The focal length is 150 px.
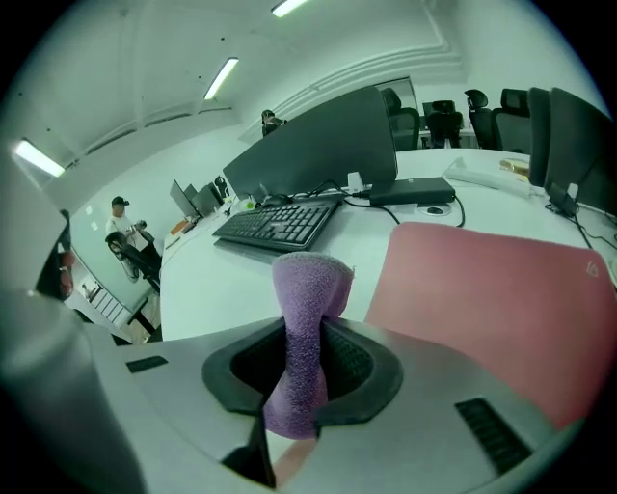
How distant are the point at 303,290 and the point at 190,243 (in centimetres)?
90.5

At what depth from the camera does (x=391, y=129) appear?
0.255 metres

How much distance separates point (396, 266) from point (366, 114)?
1.093 ft

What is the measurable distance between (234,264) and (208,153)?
4246mm

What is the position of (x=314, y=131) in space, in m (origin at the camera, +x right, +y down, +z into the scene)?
(0.021, -0.306, 0.341)

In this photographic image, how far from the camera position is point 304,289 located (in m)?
0.090

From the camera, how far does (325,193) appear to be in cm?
46.2

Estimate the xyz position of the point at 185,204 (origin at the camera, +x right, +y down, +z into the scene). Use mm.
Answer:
(-1217, -399, 1188)

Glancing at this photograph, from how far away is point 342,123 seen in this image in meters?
0.294

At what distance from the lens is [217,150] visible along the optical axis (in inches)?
123.03

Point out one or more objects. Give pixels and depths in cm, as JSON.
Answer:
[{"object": "cloth", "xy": [307, 288], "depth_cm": 9.0}]

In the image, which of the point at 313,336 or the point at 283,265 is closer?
the point at 313,336

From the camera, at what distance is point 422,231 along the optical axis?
0.608ft

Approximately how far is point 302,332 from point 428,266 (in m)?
0.164

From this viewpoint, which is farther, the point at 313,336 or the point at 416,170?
the point at 416,170

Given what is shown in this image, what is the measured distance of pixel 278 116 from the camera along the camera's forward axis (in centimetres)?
286.3

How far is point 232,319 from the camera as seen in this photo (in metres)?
0.192

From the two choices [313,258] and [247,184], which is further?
[247,184]
